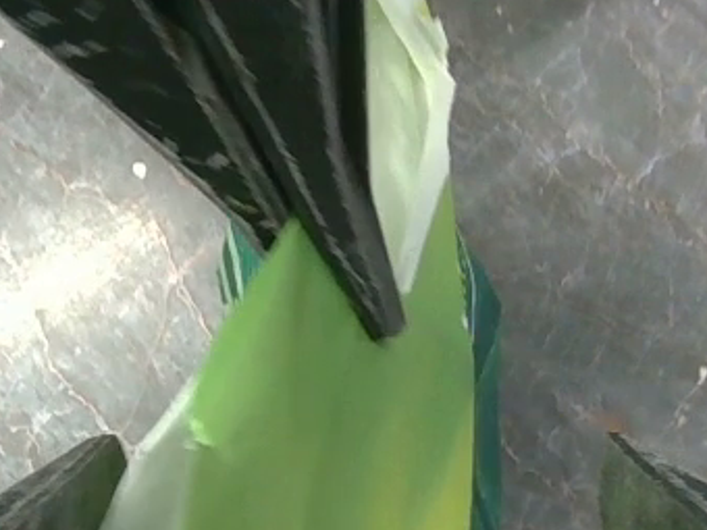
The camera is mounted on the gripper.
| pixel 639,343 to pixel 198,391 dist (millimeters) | 335 |
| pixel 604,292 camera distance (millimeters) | 427 |
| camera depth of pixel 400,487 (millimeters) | 180 |
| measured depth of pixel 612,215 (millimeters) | 434 |
